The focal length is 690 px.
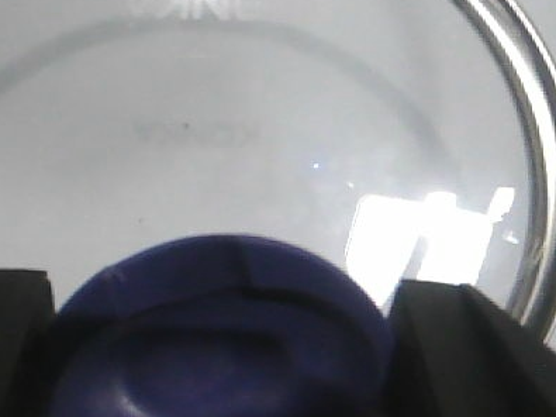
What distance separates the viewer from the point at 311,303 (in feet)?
0.324

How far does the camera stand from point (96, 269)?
0.191m

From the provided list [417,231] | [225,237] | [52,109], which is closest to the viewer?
[225,237]

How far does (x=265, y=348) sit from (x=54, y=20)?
0.361 feet

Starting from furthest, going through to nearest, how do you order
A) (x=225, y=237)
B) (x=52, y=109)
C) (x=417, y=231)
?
(x=417, y=231) → (x=52, y=109) → (x=225, y=237)

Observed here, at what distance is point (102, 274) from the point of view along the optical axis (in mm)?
95

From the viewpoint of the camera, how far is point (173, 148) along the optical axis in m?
0.186

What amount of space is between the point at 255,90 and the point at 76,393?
4.17 inches

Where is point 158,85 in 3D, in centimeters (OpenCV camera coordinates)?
(-3.2, -3.3, 18.0)

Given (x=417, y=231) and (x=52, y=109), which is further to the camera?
(x=417, y=231)

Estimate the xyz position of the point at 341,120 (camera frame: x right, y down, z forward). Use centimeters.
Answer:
(1.7, -2.4, 19.0)

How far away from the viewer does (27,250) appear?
7.34 inches

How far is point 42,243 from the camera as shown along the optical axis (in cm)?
18.7

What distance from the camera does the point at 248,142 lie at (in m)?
0.188

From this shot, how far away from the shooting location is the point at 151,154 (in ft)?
0.608

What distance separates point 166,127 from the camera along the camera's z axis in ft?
0.603

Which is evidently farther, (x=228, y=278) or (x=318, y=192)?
(x=318, y=192)

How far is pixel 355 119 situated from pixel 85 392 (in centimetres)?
11.6

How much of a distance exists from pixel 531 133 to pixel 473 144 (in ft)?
0.153

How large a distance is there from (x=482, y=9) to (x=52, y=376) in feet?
0.368

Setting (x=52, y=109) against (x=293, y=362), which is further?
(x=52, y=109)

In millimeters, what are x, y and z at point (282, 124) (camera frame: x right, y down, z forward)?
(1, -23, 188)

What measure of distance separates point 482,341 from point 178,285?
0.138 feet
